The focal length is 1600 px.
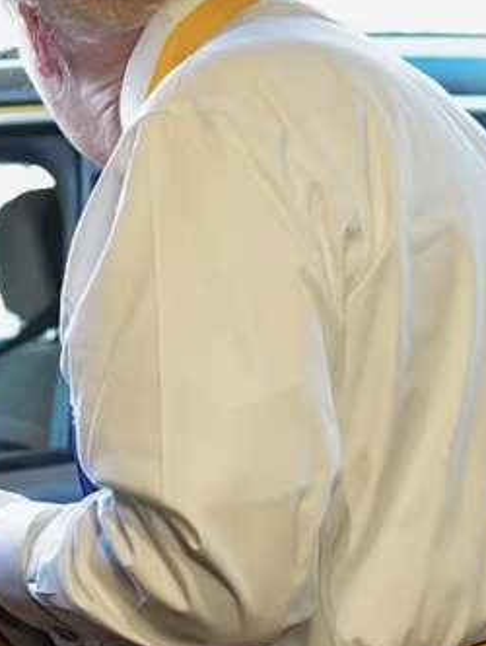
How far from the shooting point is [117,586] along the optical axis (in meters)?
1.09

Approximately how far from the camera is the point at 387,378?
44.1 inches

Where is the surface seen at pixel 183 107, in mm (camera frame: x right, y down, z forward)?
(-40, -143, 1092)

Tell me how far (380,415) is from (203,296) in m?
0.17

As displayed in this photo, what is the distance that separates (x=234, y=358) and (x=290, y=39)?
27 cm

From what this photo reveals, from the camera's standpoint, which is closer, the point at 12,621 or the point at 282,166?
the point at 282,166

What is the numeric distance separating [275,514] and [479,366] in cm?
23

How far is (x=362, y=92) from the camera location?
1162mm

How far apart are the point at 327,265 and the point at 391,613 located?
0.83 ft

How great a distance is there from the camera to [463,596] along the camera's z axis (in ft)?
3.79

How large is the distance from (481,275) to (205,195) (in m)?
0.24

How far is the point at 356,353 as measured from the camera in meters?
1.12

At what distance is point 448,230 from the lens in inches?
46.1

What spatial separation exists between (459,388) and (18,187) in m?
1.29

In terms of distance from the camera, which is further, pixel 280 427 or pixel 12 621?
pixel 12 621

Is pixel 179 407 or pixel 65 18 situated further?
pixel 65 18

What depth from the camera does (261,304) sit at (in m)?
1.05

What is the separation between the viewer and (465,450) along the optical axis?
3.82 ft

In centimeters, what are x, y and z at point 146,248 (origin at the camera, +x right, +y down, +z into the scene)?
(-6, -5, 105)

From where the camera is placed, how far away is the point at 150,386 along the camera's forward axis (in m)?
1.04

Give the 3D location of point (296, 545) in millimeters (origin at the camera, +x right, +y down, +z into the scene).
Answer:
(35, 146, 1041)
